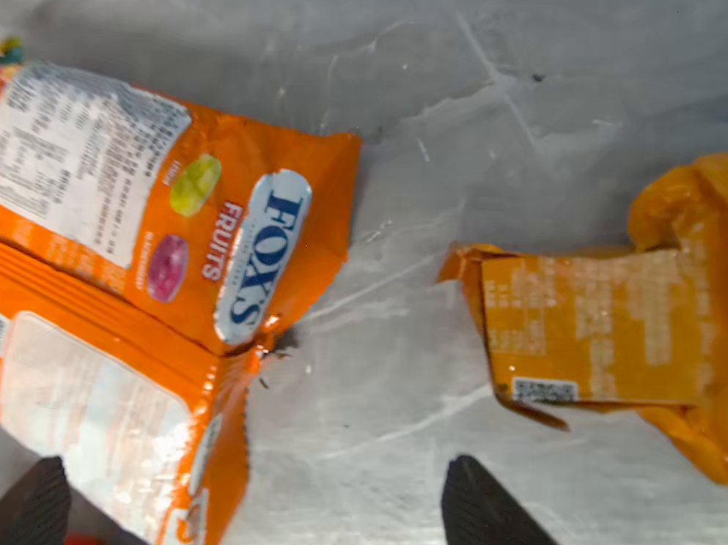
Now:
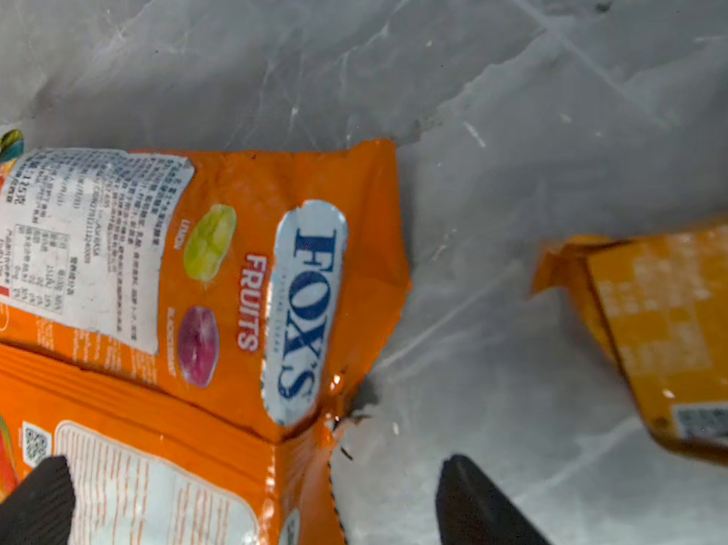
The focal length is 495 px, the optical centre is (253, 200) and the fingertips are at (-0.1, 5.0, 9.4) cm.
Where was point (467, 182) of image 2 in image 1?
[408, 185]
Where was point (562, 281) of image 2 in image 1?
[460, 276]
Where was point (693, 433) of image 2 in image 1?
[522, 397]
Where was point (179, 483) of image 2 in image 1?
[125, 378]
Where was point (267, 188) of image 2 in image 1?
[252, 151]
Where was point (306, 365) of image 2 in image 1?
[255, 300]
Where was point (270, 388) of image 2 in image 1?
[222, 312]
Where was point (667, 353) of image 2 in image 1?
[519, 340]
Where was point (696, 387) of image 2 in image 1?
[531, 366]
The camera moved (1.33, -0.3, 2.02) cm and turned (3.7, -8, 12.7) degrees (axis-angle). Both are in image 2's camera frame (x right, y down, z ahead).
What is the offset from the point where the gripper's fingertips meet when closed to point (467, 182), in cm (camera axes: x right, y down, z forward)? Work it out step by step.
Match in image 1: (408, 185)
Lens distortion: small
With the camera's turn undone = (408, 185) rotated by (-3.7, 8, -12.7) degrees = (483, 173)
Shift in x = 483 − 467 = 16 px
Pixels from centre = 483 − 253 = 230 px
Depth = (focal length × move right − pixels from centre × move ahead) ÷ shift = (495 × 1.33 − 230 × 2.02) ÷ 16 = (658.35 − 464.6) ÷ 16 = 193.75 ÷ 16 = 12.1 cm
Right of the camera = (x − centre x) × depth ÷ focal length = (467 − 253) × 12.1 ÷ 495 = 5.2 cm
Down from the camera = (y − centre y) × depth ÷ focal length = (182 − 200) × 12.1 ÷ 495 = -0.4 cm
From the fingertips = (right, down, depth) − fingertips = (5.2, -0.4, 12.1) − (-0.1, 5.0, 9.4) = (5.3, -5.4, 2.7) cm
Between the fingers? no
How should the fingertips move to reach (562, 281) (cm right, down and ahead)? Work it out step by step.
Match in image 1: (460, 276)
Lens distortion: small, but non-square pixels can throw off triangulation
Estimated depth ≈ 10.2 cm
Right of the camera = (x − centre x) × depth ÷ focal length = (562 − 253) × 10.2 ÷ 495 = 6.4 cm
Down from the camera = (y − centre y) × depth ÷ focal length = (281 − 200) × 10.2 ÷ 495 = 1.7 cm
From the fingertips = (right, down, depth) − fingertips = (6.4, 1.7, 10.2) − (-0.1, 5.0, 9.4) = (6.5, -3.3, 0.8) cm
Between the fingers? no
